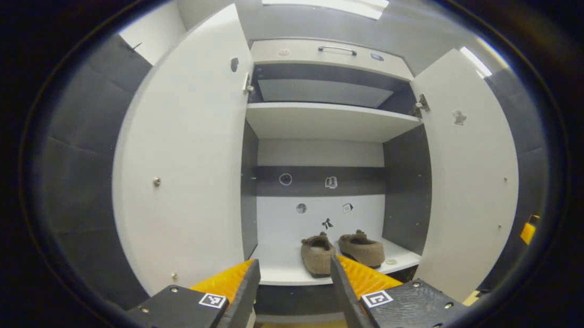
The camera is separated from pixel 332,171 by 58 centimeters.
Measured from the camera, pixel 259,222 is 55 centimeters away.
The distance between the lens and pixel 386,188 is 58 centimeters.
